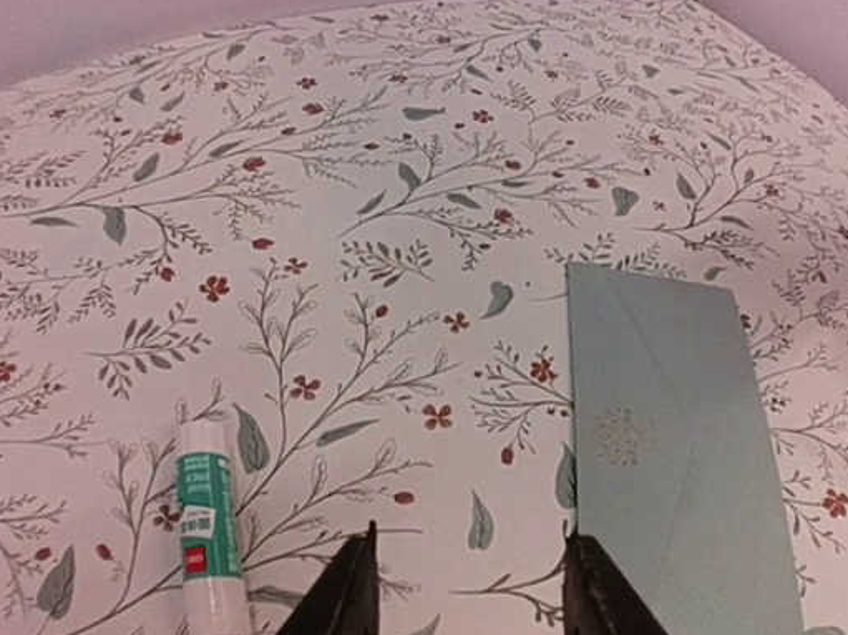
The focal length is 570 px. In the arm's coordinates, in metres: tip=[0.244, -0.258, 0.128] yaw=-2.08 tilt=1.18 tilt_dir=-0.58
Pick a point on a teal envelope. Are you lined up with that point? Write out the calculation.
Teal envelope: pixel (679, 484)
Going straight down, the gripper lands at: (419, 627)
Error right in the picture ≈ 0.118 m
Error up in the picture ≈ 0.063 m
Picture right, in the arm's axes = (cos(yaw), sin(yaw)) = (cos(-2.08), sin(-2.08)) = (-0.487, -0.873)
Picture up, in the arm's axes = (-sin(yaw), cos(yaw)) = (0.873, -0.487)
Move = error right × picture right + error up × picture up = 0.118 × (-0.487, -0.873) + 0.063 × (0.873, -0.487) = (-0.002, -0.134) m
Goal = tip + move = (0.244, -0.258) + (-0.002, -0.134) = (0.242, -0.392) m
Distance to move = √((-0.002)² + (-0.134)²) = 0.134 m
Lined up (within 0.02 m)? 0.134 ≥ 0.02, so no
